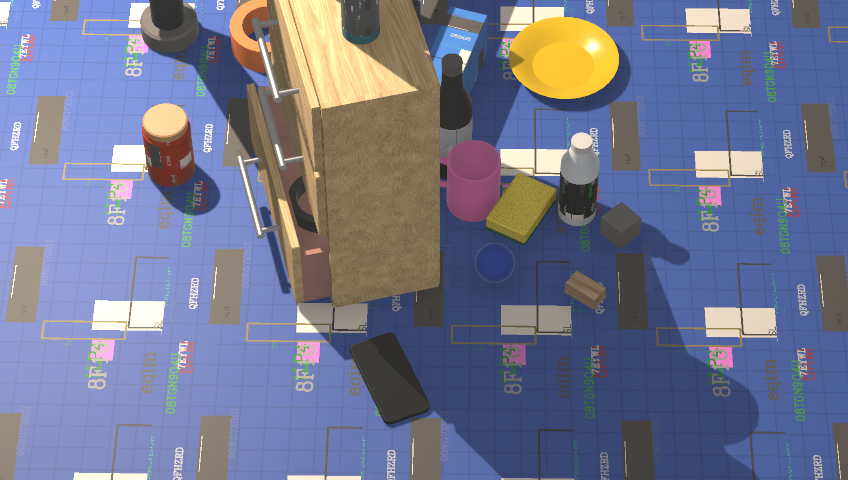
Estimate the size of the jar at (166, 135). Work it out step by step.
Actual size ≈ 12.5 cm
Opposite edges: (162, 104), (174, 185)
Size in pixels = sqrt((174 - 162)^2 + (185 - 104)^2) = 82 px
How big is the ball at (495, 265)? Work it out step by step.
Actual size ≈ 5.6 cm
Opposite edges: (495, 243), (495, 282)
Size in pixels = 282 - 243 = 39 px
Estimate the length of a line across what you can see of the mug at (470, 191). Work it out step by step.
Actual size ≈ 11.9 cm
Opposite edges: (470, 140), (470, 221)
Size in pixels = 221 - 140 = 81 px
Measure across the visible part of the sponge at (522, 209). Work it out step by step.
Actual size ≈ 7.0 cm
Opposite edges: (502, 195), (540, 222)
Size in pixels = sqrt((540 - 502)^2 + (222 - 195)^2) = 47 px
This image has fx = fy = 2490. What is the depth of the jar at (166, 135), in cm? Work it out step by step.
Depth = focal length * actual size / size in pixels = 2490 * 12.5 / 82 = 379.6 cm
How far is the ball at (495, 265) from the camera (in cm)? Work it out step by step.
Depth = focal length * actual size / size in pixels = 2490 * 5.6 / 39 = 357.5 cm
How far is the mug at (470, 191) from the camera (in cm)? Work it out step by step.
Depth = focal length * actual size / size in pixels = 2490 * 11.9 / 81 = 365.8 cm
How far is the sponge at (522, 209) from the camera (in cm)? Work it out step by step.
Depth = focal length * actual size / size in pixels = 2490 * 7.0 / 47 = 370.9 cm
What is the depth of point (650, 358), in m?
3.50
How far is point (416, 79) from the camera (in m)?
3.25
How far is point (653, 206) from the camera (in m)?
3.67
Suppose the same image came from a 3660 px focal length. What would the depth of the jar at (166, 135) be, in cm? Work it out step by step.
Depth = focal length * actual size / size in pixels = 3660 * 12.5 / 82 = 557.9 cm
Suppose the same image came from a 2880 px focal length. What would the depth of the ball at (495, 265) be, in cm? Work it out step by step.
Depth = focal length * actual size / size in pixels = 2880 * 5.6 / 39 = 413.5 cm
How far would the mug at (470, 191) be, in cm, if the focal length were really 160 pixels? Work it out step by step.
Depth = focal length * actual size / size in pixels = 160 * 11.9 / 81 = 23.5 cm
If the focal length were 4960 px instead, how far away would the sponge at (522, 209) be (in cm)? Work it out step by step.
Depth = focal length * actual size / size in pixels = 4960 * 7.0 / 47 = 738.7 cm
